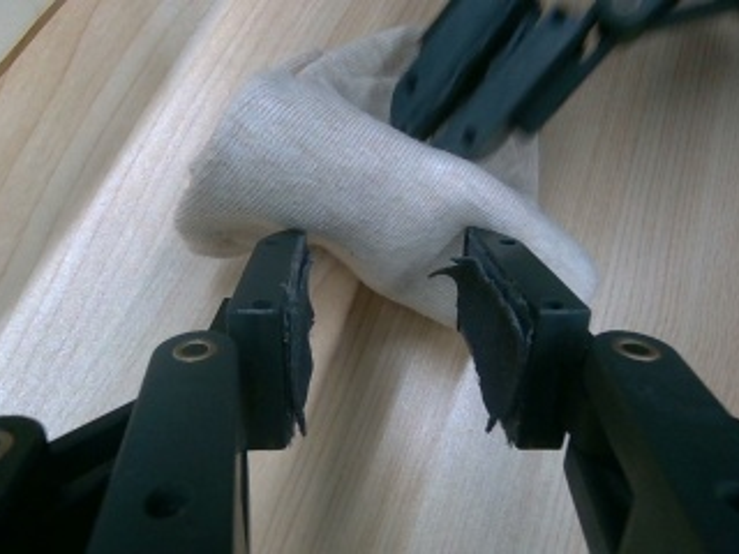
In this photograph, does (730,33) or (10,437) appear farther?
(730,33)

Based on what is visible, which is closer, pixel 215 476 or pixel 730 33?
pixel 215 476

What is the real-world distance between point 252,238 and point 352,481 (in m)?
0.065

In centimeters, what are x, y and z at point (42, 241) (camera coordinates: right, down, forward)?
(-8.6, -0.9, 12.8)

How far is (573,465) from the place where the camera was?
0.243 ft

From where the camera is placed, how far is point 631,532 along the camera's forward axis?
0.057 m

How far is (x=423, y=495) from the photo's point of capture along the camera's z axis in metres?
0.125

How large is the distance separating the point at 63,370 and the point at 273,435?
0.243 feet

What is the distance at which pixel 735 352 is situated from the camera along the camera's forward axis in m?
0.152

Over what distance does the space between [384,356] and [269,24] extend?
0.371ft

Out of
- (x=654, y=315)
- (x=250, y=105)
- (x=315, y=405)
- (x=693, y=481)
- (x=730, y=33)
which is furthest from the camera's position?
(x=730, y=33)

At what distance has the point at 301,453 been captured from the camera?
12.3 centimetres

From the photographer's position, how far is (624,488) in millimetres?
68

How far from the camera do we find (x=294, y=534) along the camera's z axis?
0.117 metres

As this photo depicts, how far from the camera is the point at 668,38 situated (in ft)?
0.615

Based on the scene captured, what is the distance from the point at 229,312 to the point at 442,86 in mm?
68

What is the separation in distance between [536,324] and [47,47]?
0.160 meters

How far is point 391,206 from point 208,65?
0.098m

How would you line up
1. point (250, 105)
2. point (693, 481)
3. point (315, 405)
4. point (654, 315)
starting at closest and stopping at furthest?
point (693, 481) < point (250, 105) < point (315, 405) < point (654, 315)

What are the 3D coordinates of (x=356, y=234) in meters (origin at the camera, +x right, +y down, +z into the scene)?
(-0.002, -0.008, 0.093)

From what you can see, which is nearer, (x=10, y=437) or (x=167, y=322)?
(x=10, y=437)

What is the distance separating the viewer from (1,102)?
138 millimetres

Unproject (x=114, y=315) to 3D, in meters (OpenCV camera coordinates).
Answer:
(-0.065, 0.010, 0.126)
